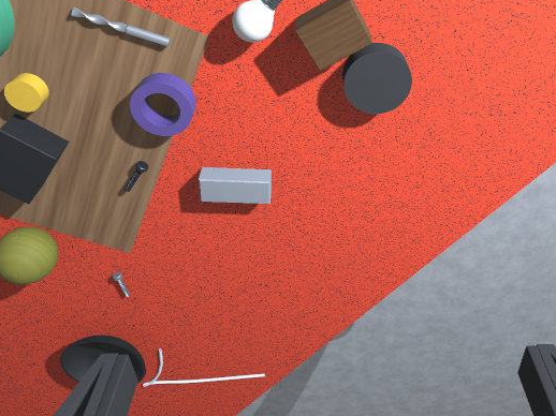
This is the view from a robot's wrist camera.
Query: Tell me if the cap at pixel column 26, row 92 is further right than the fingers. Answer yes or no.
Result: No.
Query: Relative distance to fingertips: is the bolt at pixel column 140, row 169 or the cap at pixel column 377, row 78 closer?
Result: The cap.
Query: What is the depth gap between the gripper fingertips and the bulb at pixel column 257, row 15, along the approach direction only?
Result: ~0.299 metres.
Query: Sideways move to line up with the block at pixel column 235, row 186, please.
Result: 0.079 metres left.
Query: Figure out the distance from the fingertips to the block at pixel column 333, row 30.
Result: ~0.297 metres.
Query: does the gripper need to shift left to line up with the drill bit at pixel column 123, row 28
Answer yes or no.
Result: Yes.
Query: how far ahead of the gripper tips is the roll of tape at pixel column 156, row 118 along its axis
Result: ~0.316 metres.
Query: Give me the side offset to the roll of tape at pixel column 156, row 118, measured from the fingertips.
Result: 0.143 metres left.
